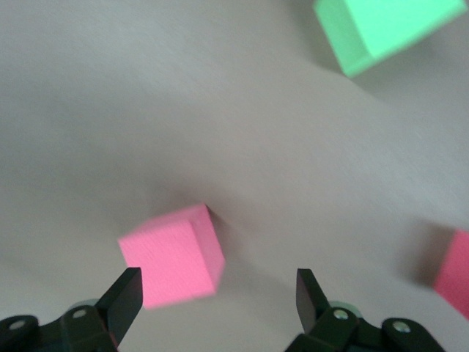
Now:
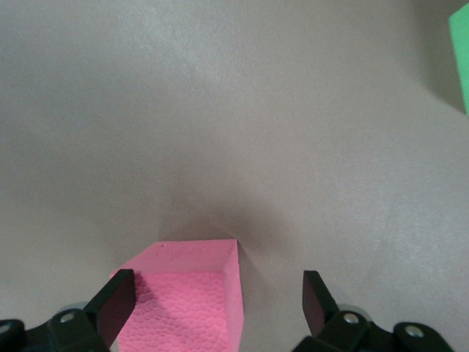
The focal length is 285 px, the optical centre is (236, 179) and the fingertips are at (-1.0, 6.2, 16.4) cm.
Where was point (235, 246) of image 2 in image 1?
[205, 208]
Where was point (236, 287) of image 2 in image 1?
[211, 238]
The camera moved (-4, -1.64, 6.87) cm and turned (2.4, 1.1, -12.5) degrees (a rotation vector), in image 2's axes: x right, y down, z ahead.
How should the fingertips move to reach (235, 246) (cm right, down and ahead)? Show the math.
Same point in image 1: (205, 208)
Lens distortion: small
Without the rotation = (205, 208) rotated by (-2.4, -1.1, 12.5) degrees = (192, 212)
Parallax in x = 192 - 235 = -43 px
Pixels from centre = 192 - 236 = -44 px
Depth = (focal length * move right - pixels from centre * move ahead) / parallax = (285 * (-4) - (-44) * 6.87) / (-43) = (-1140 - (-302.28)) / (-43) = -837.72 / (-43) = 19.5 cm
Right of the camera = (x - centre x) * depth / focal length = (235 - 236) * 19.5 / 285 = -0.1 cm
Down from the camera = (y - centre y) * depth / focal length = (246 - 179) * 19.5 / 285 = 4.6 cm
From the fingertips = (right, down, depth) - fingertips = (-0.1, 4.6, 19.5) - (-1.0, 6.2, 16.4) = (0.9, -1.6, 3.1) cm
Would the fingertips close on that exact spot? no
